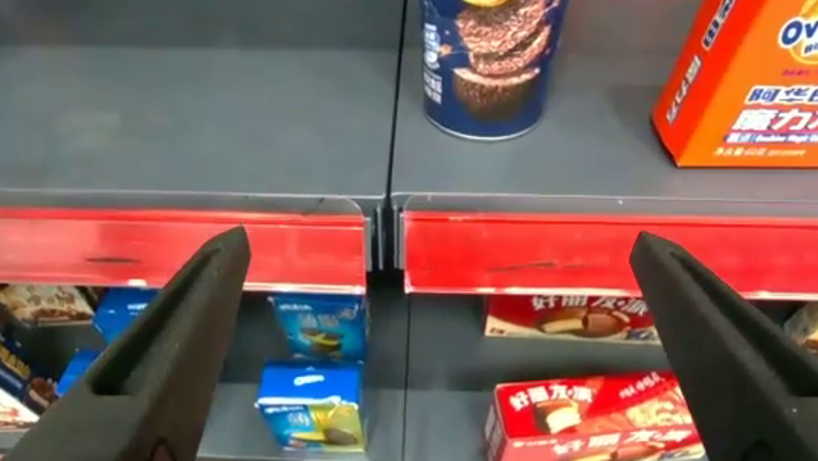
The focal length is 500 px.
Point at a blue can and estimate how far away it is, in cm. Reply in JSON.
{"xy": [495, 55], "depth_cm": 23.4}
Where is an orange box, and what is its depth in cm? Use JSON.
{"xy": [777, 78], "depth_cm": 20.5}
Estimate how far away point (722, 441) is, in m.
0.09
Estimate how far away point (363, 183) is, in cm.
24.7
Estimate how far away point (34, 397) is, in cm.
54.5
